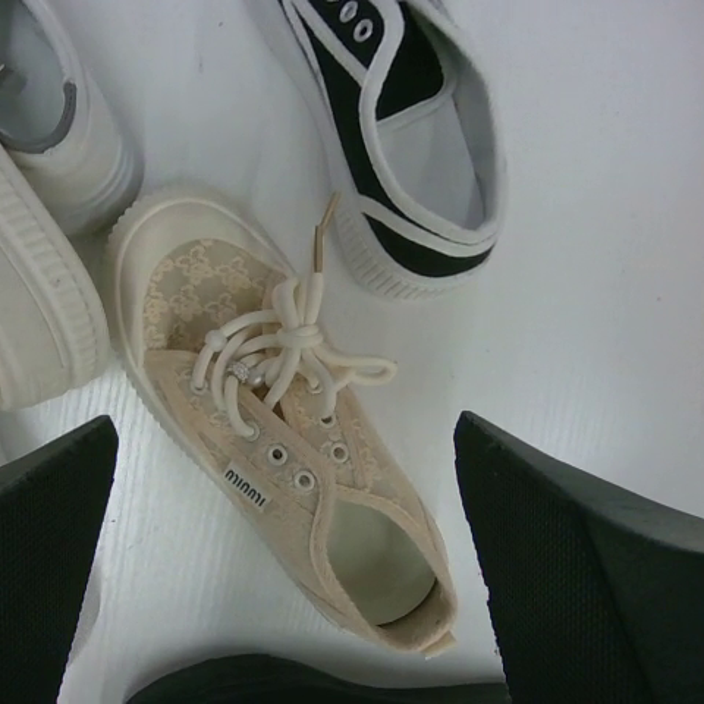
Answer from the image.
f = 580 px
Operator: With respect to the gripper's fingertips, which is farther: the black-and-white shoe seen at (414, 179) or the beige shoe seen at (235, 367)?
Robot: black-and-white shoe
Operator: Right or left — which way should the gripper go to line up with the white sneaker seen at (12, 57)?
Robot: left
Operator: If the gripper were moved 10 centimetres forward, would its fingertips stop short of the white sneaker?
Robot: yes
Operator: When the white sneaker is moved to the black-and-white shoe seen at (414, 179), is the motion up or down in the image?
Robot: down
